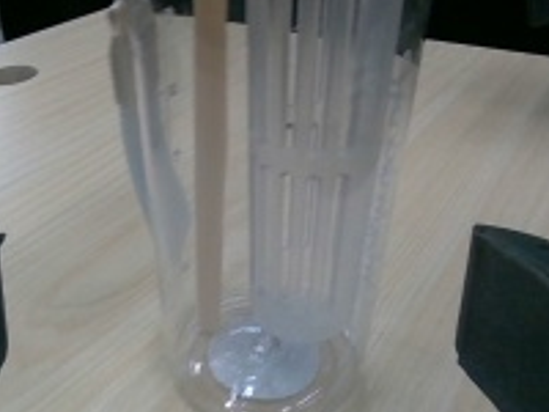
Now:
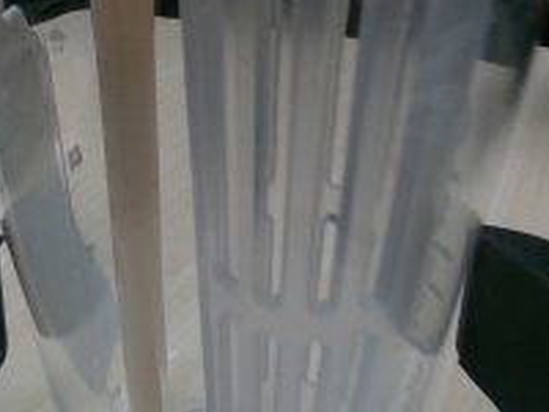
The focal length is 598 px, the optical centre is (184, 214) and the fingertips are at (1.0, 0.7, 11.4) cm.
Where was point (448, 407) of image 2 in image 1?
[427, 306]
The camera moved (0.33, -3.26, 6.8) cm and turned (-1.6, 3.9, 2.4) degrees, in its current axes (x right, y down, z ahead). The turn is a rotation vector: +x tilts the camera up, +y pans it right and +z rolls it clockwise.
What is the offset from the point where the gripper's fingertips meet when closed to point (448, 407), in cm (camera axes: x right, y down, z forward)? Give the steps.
Match in image 1: (427, 306)
Lens distortion: small
Without the rotation = (427, 306) rotated by (1.6, -3.9, -2.4) degrees = (383, 278)
Disparity in y = 278 - 407 = -129 px
Pixels from centre = 278 - 214 = 64 px
Depth = (focal length · move down - pixels from centre · move ahead) / disparity = (598 · (-3.26) - 64 · 6.8) / (-129) = (-1949.48 - 435.2) / (-129) = -2384.68 / (-129) = 18.5 cm
Right of the camera = (x - centre x) · depth / focal length = (448 - 184) · 18.5 / 598 = 8.2 cm
Down from the camera = (y - centre y) · depth / focal length = (407 - 214) · 18.5 / 598 = 6.0 cm
From the fingertips = (right, down, depth) - fingertips = (8.2, 6.0, 18.5) - (1.0, 0.7, 11.4) = (7.2, 5.3, 7.1) cm
Between the fingers? no
